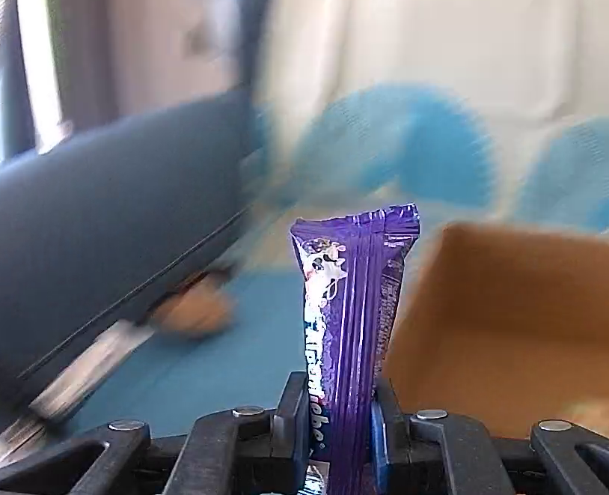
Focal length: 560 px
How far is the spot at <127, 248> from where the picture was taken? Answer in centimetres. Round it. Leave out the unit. 54
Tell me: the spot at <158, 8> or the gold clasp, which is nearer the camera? No gold clasp in view
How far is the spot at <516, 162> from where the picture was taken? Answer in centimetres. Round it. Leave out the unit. 66
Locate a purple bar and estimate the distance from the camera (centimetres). <350, 339>, 11 cm
